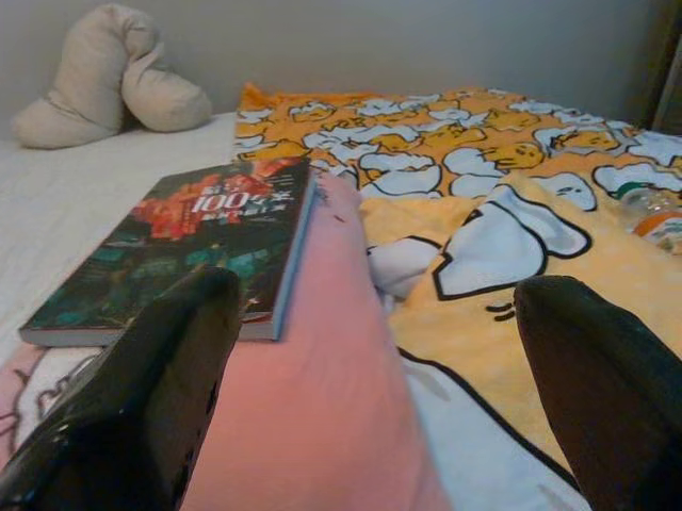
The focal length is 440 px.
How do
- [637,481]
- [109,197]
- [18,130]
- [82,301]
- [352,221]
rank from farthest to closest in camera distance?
[18,130]
[109,197]
[352,221]
[82,301]
[637,481]

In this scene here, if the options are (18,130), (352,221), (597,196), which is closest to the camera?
(352,221)

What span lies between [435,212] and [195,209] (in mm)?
292

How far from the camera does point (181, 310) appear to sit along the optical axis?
2.96 inches

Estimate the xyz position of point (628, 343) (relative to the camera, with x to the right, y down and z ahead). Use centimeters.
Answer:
(4.5, 1.3, 6.9)

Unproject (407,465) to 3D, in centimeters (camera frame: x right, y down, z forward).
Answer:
(3.0, 9.9, 20.7)

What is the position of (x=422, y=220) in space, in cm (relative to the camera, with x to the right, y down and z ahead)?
(8.9, -4.2, 50.0)

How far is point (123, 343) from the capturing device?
6.7 centimetres

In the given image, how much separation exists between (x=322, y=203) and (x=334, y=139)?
1.989ft

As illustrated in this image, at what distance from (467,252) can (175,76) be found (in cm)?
106.1

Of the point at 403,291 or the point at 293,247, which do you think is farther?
the point at 403,291

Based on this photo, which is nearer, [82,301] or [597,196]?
[82,301]

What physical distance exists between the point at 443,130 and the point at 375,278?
62.7 centimetres

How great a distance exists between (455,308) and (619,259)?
15.0 cm

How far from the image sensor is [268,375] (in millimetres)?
215

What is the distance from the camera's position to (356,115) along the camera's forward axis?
3.708 ft

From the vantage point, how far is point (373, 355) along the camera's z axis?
24.1 cm

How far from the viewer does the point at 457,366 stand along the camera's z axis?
319 mm

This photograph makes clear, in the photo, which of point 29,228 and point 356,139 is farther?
point 356,139

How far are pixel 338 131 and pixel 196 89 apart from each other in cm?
44.3

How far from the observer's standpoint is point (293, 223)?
1.000 feet

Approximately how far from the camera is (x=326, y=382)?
0.22 metres

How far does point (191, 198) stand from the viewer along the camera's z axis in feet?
1.16
